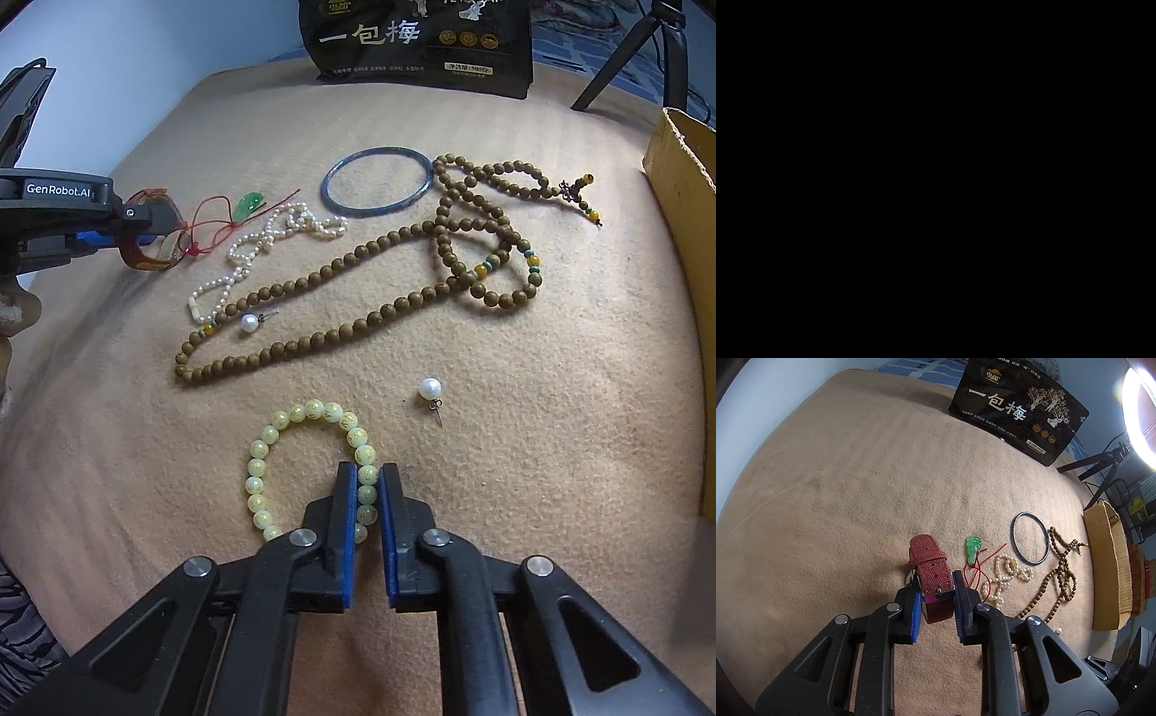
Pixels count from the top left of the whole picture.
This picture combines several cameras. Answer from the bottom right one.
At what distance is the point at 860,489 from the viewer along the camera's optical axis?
0.524 ft

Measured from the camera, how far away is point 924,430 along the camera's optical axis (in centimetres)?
21.4

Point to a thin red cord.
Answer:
(974, 566)

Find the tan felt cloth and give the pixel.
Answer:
(839,481)

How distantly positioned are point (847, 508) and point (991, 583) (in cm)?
16.2

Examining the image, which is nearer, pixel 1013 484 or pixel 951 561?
pixel 951 561

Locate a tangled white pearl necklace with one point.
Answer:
(1007, 573)

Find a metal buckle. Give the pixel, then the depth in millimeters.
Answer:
[939,595], 96 millimeters

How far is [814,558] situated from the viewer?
0.413 feet

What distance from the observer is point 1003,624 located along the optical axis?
63 mm

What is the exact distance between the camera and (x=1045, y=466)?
0.279 metres

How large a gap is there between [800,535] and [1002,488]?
24.8 centimetres

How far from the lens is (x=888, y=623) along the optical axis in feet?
0.216

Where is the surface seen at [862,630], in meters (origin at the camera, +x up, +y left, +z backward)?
(-0.045, 0.034, -0.063)

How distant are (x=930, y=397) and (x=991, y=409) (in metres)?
0.120

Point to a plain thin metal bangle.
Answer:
[1031,538]

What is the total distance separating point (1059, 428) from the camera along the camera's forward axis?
20.7cm

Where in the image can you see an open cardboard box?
(1109,567)

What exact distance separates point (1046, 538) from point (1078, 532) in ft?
0.383

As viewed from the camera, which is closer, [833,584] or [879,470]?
[833,584]

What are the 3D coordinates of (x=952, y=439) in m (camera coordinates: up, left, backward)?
(0.133, -0.023, -0.222)

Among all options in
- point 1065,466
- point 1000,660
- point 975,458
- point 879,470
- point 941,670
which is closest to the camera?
point 1000,660

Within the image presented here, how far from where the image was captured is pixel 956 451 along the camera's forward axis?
0.215 metres
